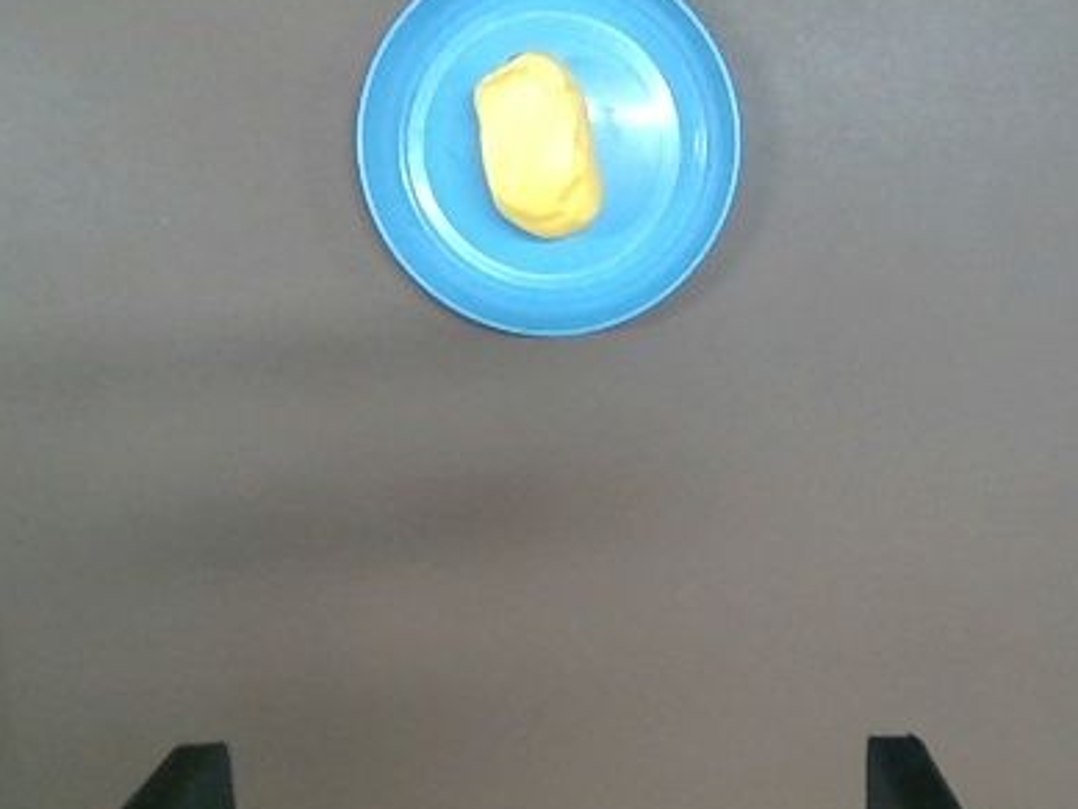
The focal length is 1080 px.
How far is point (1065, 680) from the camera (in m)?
0.615
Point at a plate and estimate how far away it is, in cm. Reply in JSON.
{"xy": [672, 253], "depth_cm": 56.9}
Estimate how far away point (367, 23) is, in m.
0.563
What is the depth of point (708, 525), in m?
0.604
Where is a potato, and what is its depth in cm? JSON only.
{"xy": [539, 148], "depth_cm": 52.3}
